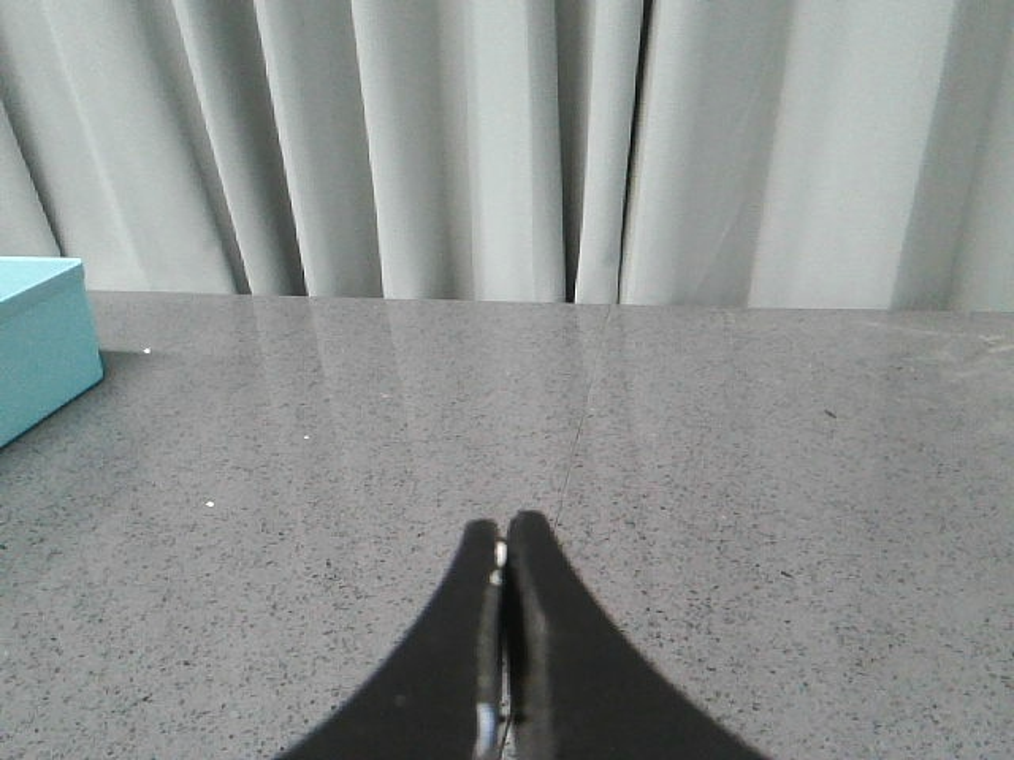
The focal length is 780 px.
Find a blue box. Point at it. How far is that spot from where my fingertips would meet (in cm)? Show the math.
Where the fingertips would meet: pixel (522, 575), depth ≈ 11.7 cm
Blue box: pixel (51, 363), depth ≈ 59.6 cm
Ahead = object depth - fingertip depth = 59.6 - 11.7 = 47.9 cm
Right of the fingertips ≈ -34.4 cm
Down from the fingertips ≈ -3.1 cm
Distance = √(ahead² + right² + down²) = √(47.9² + (-34.4)² + (-3.1)²) = 59.1 cm
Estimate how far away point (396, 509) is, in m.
0.473
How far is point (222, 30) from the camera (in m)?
0.719
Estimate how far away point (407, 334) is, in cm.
70.2
